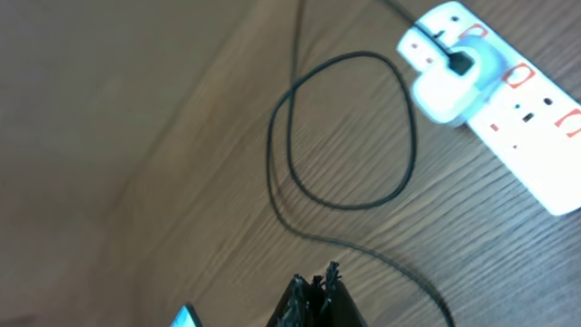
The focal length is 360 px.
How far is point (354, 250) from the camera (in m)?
0.392
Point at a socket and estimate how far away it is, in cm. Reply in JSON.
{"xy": [549, 140], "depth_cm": 27.0}
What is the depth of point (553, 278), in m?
0.281
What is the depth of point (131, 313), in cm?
66.9
